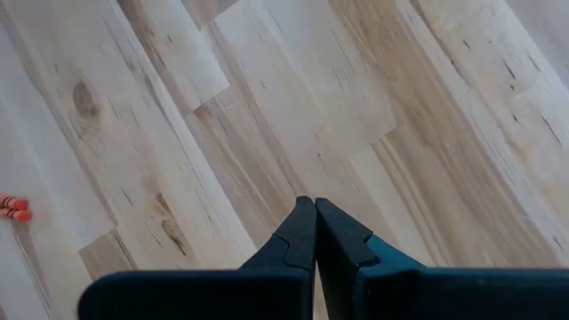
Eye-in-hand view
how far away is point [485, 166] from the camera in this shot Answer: 18.2 centimetres
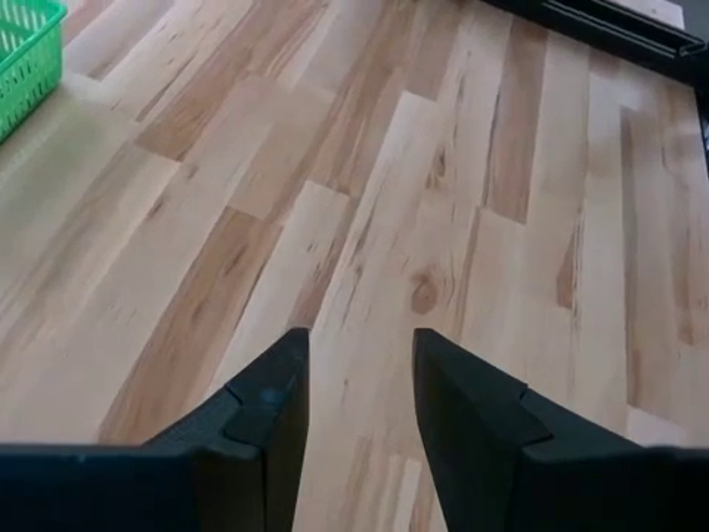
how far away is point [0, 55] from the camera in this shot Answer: 33.9 centimetres
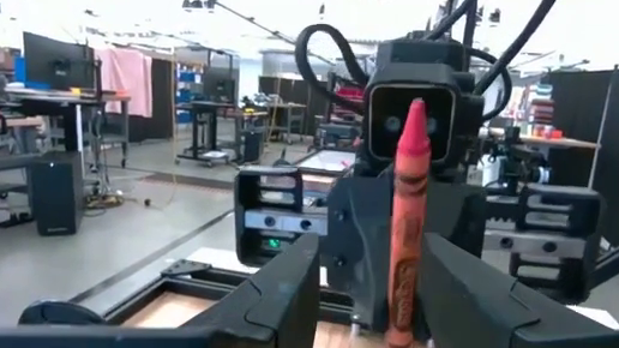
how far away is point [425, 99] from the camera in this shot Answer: 19.0 centimetres
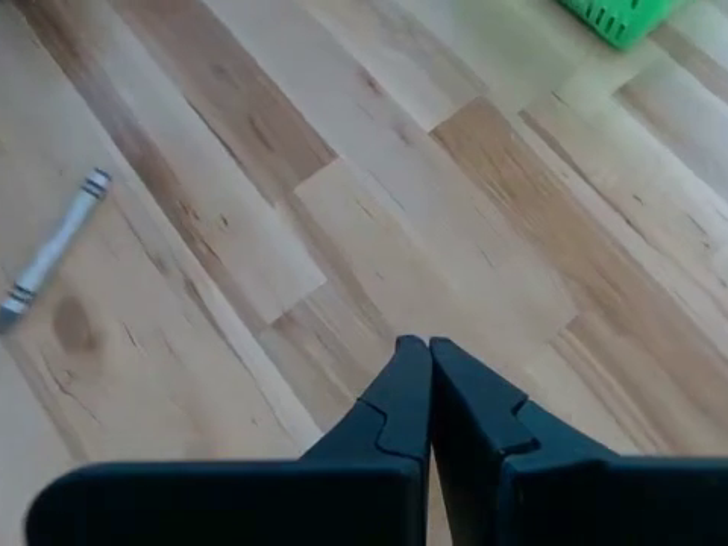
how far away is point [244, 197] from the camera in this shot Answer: 25.3 centimetres
